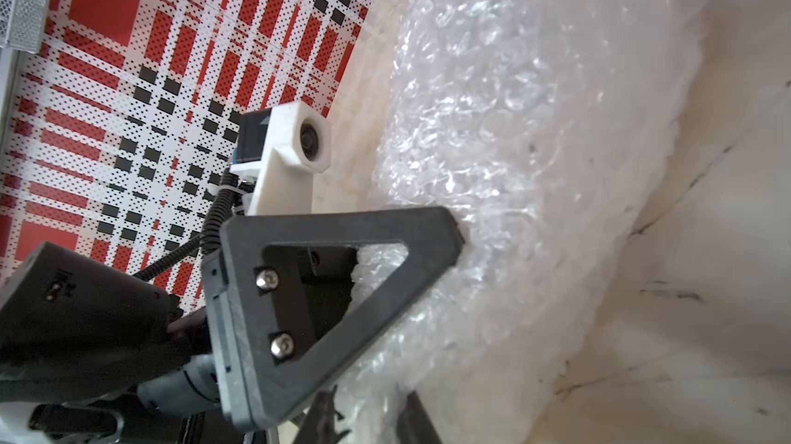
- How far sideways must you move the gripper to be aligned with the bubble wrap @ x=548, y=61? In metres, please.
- Right by 0.050 metres.
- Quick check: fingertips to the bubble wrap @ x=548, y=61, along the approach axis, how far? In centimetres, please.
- 3.3 centimetres.
